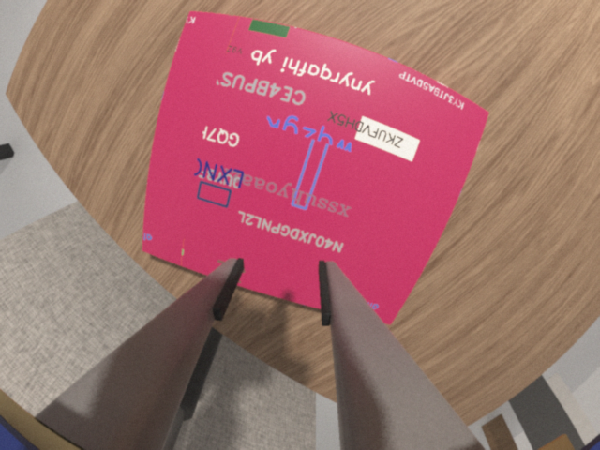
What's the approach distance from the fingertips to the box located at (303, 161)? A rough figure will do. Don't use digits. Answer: seventy-two millimetres
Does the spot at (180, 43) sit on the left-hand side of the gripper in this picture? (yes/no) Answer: yes
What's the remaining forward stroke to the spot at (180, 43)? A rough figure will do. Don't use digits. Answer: seventy-one millimetres
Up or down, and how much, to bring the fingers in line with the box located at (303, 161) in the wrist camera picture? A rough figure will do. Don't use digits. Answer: up by thirty-three millimetres
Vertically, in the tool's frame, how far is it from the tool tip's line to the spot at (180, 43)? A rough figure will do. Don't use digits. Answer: up by one hundred eighteen millimetres
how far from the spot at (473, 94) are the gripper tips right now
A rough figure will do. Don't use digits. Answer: one hundred ninety millimetres
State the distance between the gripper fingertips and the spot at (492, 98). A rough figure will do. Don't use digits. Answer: two hundred four millimetres
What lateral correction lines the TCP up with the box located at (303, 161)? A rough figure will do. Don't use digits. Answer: right by eight millimetres
